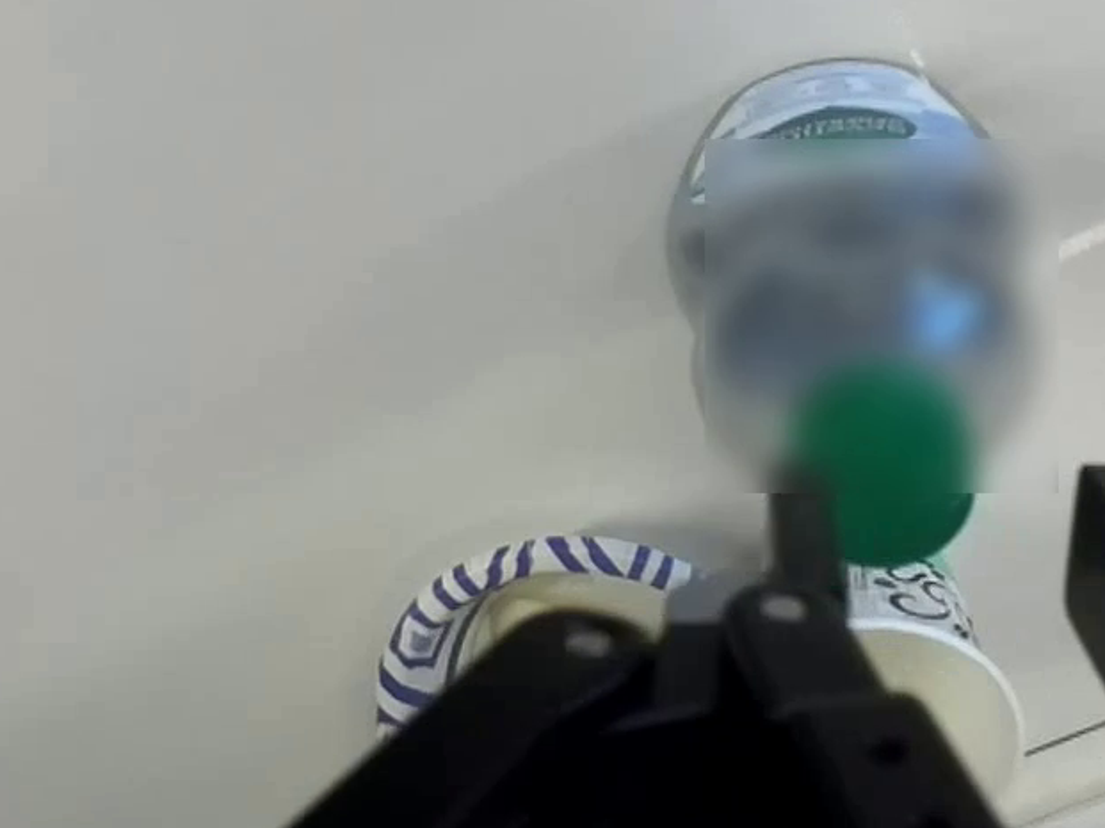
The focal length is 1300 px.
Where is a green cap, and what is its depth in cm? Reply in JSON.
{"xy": [881, 435], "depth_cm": 20.2}
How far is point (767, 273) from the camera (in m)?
0.254
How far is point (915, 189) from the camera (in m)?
0.272
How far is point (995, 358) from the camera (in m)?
0.239
